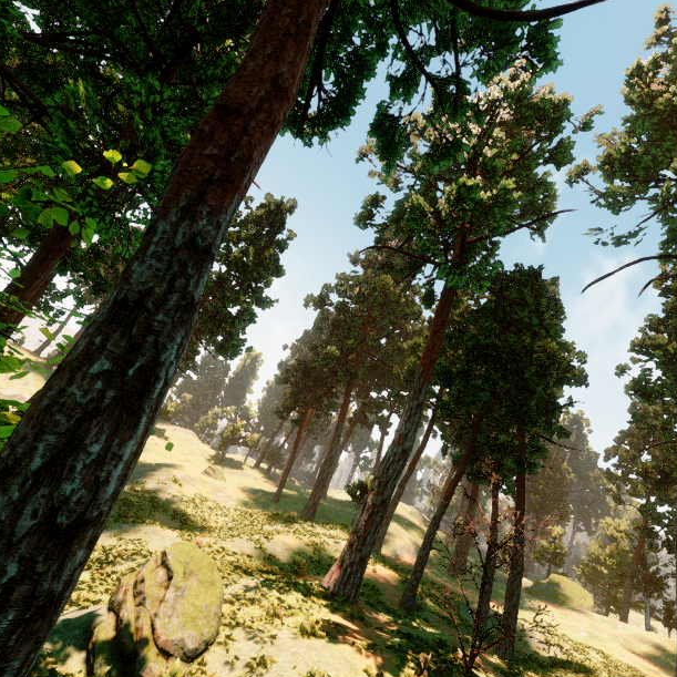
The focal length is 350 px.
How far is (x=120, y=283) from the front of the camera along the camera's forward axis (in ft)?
8.99

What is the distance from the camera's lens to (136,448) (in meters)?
2.60

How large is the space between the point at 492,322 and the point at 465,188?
1229 cm

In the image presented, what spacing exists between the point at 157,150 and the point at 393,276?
4356 cm

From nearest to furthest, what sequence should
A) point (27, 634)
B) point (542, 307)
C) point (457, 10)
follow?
point (27, 634) → point (457, 10) → point (542, 307)

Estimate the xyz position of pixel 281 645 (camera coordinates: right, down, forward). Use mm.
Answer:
(-1645, 8899, 10366)

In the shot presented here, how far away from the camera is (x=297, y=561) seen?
20659 mm

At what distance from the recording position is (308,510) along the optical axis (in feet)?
122

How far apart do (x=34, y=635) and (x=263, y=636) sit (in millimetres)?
11077

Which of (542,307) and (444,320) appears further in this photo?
(542,307)

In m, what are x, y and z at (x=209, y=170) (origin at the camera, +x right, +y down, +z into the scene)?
(-1.15, -1.50, 3.13)

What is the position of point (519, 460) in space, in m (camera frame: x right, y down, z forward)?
(9.91, 6.68, 19.73)

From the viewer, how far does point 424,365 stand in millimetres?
19149

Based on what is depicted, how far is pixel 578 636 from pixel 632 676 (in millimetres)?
5563

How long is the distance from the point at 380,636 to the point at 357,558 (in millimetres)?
2949

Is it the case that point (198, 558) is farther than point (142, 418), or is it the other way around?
point (198, 558)

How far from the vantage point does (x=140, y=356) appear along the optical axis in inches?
102

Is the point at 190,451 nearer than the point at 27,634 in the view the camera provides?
No

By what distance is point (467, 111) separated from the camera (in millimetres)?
12669

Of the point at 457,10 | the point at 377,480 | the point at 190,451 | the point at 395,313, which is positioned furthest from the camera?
the point at 190,451

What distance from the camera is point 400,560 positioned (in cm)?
3610

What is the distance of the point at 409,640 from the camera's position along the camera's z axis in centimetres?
1270

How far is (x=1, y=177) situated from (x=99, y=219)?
9.09 metres
